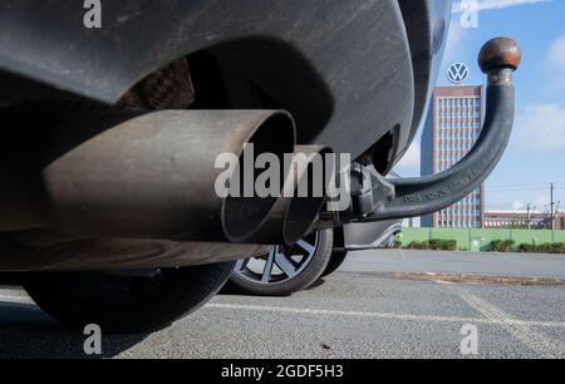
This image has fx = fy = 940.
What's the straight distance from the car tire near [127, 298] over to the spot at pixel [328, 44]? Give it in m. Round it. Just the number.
1.2
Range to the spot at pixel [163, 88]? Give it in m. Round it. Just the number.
1.6
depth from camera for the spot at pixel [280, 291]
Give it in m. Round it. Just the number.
3.4
